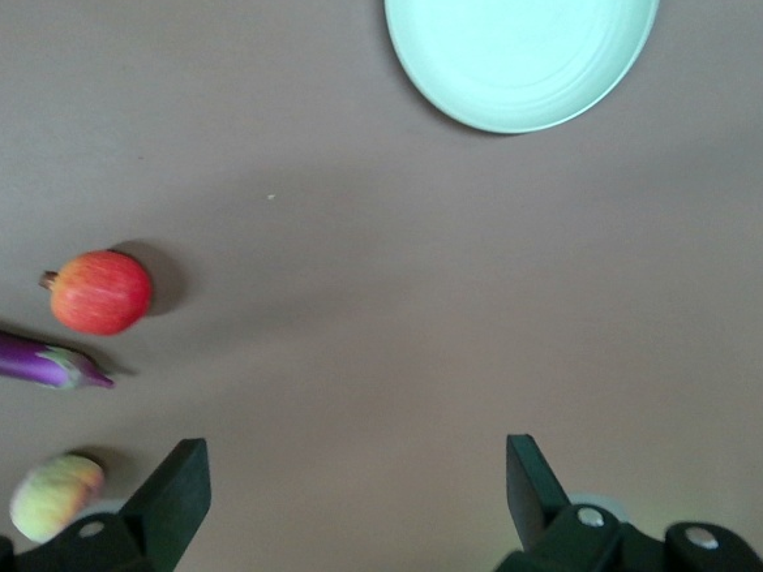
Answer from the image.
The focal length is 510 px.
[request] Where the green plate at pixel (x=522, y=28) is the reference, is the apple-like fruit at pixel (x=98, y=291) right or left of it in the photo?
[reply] left
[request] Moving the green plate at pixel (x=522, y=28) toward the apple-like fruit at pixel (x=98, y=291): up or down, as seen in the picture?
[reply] down
